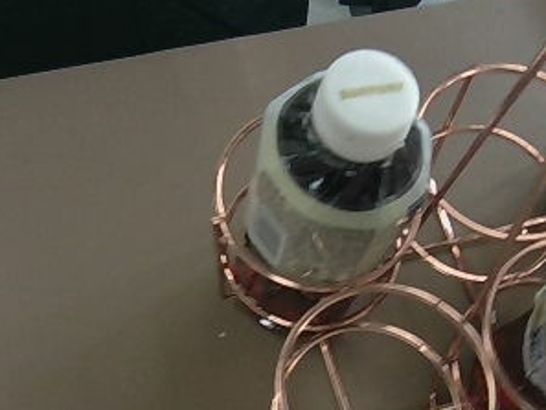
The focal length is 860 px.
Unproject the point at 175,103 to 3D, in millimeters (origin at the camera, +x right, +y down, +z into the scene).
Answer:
(-56, -58, 507)

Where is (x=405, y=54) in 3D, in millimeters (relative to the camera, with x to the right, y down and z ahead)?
(80, -91, 524)

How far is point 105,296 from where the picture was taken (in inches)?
18.05

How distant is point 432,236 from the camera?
0.48 metres

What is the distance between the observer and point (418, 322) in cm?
45.4

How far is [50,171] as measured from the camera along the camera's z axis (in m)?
0.49

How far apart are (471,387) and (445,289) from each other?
0.187 ft

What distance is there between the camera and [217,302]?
1.502ft

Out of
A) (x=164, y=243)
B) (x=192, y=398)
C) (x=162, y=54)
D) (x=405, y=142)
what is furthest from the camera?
(x=162, y=54)

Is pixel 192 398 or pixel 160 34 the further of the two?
pixel 160 34

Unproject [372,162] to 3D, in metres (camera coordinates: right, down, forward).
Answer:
(0.033, -0.014, 0.282)

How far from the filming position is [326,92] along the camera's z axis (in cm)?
26.1

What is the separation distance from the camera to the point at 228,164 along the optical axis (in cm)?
49.2

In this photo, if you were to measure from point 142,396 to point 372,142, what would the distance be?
0.747 ft

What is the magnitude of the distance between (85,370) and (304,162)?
21.3 cm

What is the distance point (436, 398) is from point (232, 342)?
0.365 ft

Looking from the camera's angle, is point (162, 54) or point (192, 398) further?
point (162, 54)

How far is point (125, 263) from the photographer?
1.530 feet

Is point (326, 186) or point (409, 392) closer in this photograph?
point (326, 186)

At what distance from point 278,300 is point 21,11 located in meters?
0.24

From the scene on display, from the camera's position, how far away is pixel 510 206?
485mm

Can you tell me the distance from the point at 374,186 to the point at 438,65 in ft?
0.84

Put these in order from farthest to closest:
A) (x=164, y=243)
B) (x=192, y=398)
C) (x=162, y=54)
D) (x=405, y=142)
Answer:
1. (x=162, y=54)
2. (x=164, y=243)
3. (x=192, y=398)
4. (x=405, y=142)
